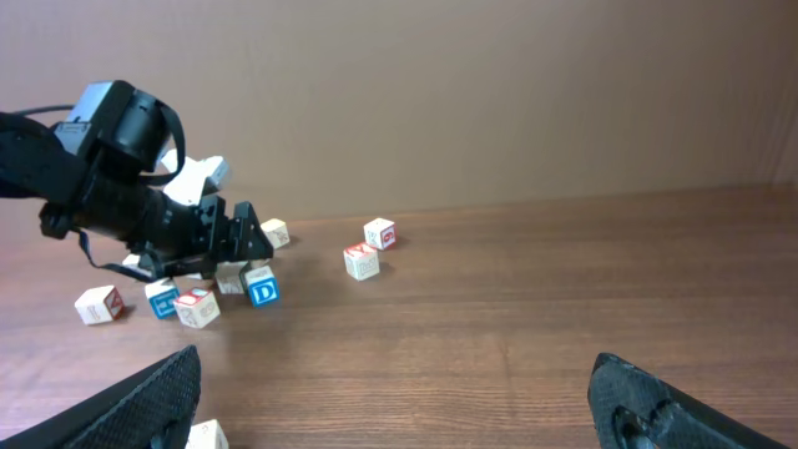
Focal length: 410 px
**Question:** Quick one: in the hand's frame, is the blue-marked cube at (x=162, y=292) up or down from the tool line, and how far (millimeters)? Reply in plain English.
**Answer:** It's 180 mm down in the gripper's frame.

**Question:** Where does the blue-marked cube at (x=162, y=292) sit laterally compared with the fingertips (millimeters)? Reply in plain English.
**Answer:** About 256 mm left.

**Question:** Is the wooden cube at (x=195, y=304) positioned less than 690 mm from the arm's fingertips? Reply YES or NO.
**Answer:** YES

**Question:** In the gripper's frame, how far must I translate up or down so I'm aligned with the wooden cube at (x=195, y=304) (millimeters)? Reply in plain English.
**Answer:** The gripper should go 177 mm down.

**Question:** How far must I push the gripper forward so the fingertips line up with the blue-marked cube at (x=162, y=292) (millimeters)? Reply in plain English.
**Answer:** 295 mm ahead.

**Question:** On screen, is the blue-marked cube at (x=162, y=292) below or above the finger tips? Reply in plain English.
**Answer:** The blue-marked cube at (x=162, y=292) appears above the finger tips in the frame.

